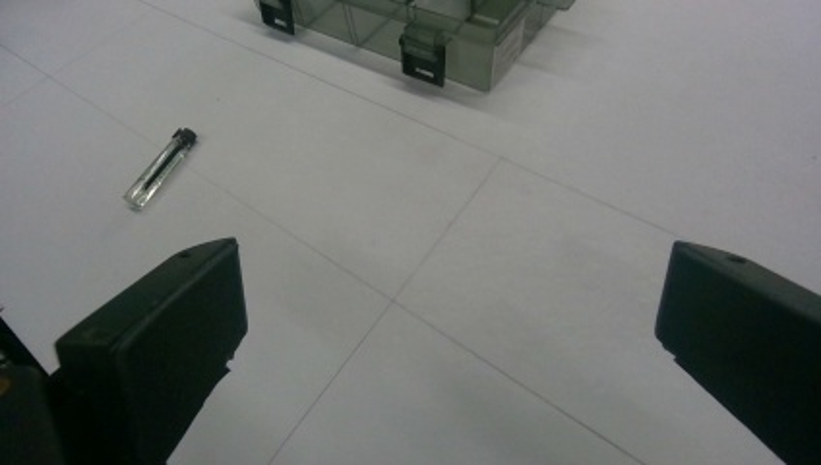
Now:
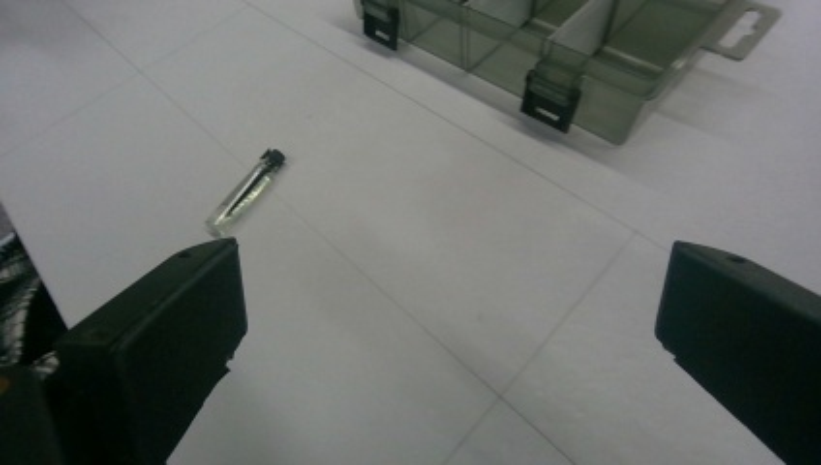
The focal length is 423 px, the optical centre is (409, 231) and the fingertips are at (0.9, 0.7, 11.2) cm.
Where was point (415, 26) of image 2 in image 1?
[308, 11]
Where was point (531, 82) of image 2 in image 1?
[404, 45]
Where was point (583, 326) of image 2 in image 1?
[460, 236]
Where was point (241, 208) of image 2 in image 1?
[157, 182]
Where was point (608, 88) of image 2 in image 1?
[466, 41]
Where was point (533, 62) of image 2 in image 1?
[403, 27]
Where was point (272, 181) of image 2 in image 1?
[186, 157]
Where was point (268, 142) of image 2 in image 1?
[179, 124]
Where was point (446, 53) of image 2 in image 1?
[339, 33]
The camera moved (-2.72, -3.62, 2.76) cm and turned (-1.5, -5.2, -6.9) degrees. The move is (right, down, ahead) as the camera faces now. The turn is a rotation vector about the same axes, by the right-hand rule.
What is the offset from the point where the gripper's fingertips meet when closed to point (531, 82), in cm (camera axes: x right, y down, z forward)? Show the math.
Match in image 1: (404, 45)
Lens distortion: small
Corrected for the turn = (404, 45) rotated by (1.5, 5.2, 6.9) degrees = (466, 34)
Disparity in x = 466 − 531 = -65 px
Pixels from centre = 466 − 409 = 57 px
Depth = (focal length × move right − pixels from centre × move ahead) / disparity = (423 × (-2.72) − 57 × 2.76) / (-65) = (-1150.56 − 157.32) / (-65) = -1307.88 / (-65) = 20.1 cm
Right of the camera = (x − centre x) × depth / focal length = (531 − 409) × 20.1 / 423 = 5.8 cm
Down from the camera = (y − centre y) × depth / focal length = (82 − 231) × 20.1 / 423 = -7.1 cm
From the fingertips = (right, down, depth) − fingertips = (5.8, -7.1, 20.1) − (0.9, 0.7, 11.2) = (4.9, -7.8, 8.9) cm
Between the fingers? no
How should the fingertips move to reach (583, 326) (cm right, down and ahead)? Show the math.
Match in image 1: (460, 236)
Lens distortion: small
Corrected for the turn = (460, 236) rotated by (1.5, 5.2, 6.9) degrees = (499, 233)
Disparity in y = 233 − 326 = -93 px
Pixels from centre = 233 − 231 = 2 px
Depth = (focal length × move down − pixels from centre × move ahead) / disparity = (423 × (-3.62) − 2 × 2.76) / (-93) = (-1531.26 − 5.52) / (-93) = -1536.78 / (-93) = 16.5 cm
Right of the camera = (x − centre x) × depth / focal length = (583 − 409) × 16.5 / 423 = 6.8 cm
Down from the camera = (y − centre y) × depth / focal length = (326 − 231) × 16.5 / 423 = 3.7 cm
From the fingertips = (right, down, depth) − fingertips = (6.8, 3.7, 16.5) − (0.9, 0.7, 11.2) = (5.9, 3.0, 5.3) cm
Between the fingers? no
